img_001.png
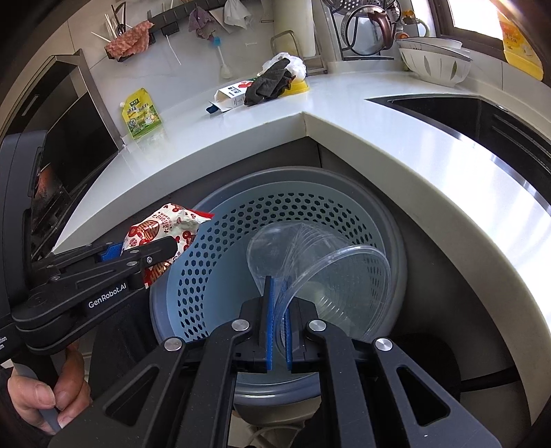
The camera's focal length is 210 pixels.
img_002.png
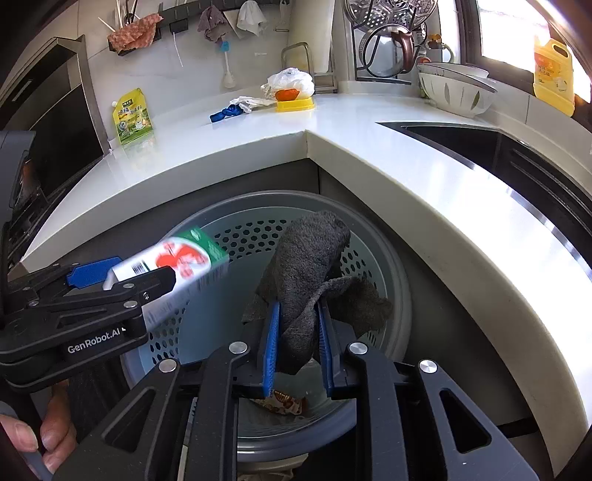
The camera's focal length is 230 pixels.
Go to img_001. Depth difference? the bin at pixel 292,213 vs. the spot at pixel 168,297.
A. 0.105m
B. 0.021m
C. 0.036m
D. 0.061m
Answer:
A. 0.105m
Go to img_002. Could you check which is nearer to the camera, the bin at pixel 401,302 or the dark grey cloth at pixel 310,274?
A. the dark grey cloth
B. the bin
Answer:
A. the dark grey cloth
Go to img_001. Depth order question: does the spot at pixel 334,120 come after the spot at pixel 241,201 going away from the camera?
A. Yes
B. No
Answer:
B. No
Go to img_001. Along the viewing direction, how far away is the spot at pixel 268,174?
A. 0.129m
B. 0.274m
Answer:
B. 0.274m
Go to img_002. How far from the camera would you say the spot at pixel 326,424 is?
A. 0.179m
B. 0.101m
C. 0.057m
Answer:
B. 0.101m
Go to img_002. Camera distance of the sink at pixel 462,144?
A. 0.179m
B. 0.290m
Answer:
B. 0.290m
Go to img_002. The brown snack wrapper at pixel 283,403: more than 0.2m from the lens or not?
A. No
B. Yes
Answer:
B. Yes
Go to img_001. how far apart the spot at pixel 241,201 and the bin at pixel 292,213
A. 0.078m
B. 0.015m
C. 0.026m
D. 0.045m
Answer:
A. 0.078m
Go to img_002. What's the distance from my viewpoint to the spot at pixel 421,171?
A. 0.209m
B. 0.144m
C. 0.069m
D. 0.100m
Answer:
B. 0.144m
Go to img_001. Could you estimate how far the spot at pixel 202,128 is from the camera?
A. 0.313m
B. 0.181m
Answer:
A. 0.313m
